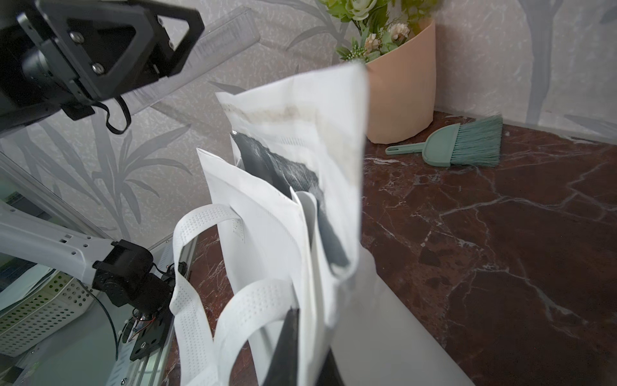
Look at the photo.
Gripper needs to face the bag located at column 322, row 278. What's the shift across and up/down, in cm?
Answer:
right: 0.6, up: 3.2
